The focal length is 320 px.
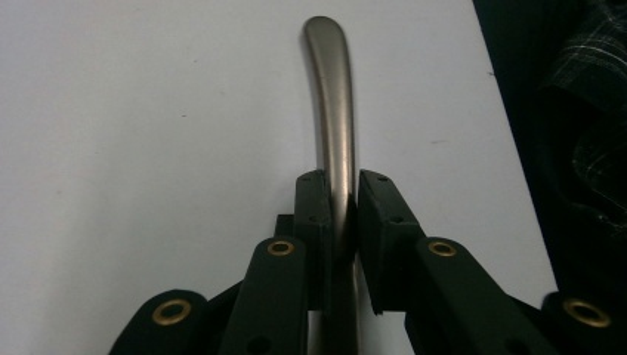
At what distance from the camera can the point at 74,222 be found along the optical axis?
0.110 metres

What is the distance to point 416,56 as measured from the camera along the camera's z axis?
0.143 metres

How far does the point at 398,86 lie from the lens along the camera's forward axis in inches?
5.36

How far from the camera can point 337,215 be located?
9.6 centimetres

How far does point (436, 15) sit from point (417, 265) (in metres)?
0.134

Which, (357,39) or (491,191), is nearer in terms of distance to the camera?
(491,191)

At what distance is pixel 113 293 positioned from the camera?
0.101m

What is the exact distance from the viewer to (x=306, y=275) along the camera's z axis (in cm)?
6.2

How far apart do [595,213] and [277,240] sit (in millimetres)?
210

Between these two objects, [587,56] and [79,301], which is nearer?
[79,301]

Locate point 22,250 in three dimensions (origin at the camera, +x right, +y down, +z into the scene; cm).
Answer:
(-9.7, 2.4, 10.6)

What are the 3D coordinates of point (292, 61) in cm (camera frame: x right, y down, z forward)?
(-0.9, -5.1, 14.0)

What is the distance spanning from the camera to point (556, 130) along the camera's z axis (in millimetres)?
218

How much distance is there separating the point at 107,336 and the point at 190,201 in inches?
1.85

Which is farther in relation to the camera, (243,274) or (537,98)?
(537,98)

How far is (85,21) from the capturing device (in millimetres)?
147

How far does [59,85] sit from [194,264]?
0.324 feet
